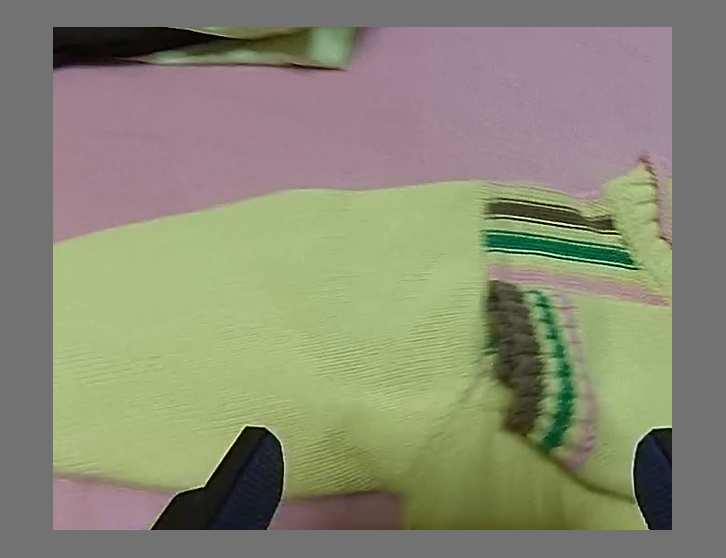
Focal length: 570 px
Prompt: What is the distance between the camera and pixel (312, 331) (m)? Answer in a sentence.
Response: The depth of pixel (312, 331) is 0.211 m.

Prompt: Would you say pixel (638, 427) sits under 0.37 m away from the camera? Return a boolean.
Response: True

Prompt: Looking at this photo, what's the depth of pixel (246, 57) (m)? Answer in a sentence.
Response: The depth of pixel (246, 57) is 0.279 m.

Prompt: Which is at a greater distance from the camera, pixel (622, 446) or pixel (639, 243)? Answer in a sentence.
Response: Measured from the camera, the farther of pixel (622, 446) and pixel (639, 243) is pixel (639, 243).

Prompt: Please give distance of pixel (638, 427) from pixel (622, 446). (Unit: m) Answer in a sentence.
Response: The estimated distance from pixel (622, 446) to pixel (638, 427) is 0.011 m.

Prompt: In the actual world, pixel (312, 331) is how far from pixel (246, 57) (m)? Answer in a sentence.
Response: The 3D distance between pixel (312, 331) and pixel (246, 57) comes to 0.158 m.

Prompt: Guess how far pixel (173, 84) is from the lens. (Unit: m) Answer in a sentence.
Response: Looking through the camera, pixel (173, 84) is about 0.281 m away.

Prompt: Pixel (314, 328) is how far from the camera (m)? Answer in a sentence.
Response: From the viewpoint of this photo, pixel (314, 328) is 0.212 m away.

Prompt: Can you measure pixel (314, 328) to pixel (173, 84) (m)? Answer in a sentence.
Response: Between pixel (314, 328) and pixel (173, 84), the distance is 0.165 m.

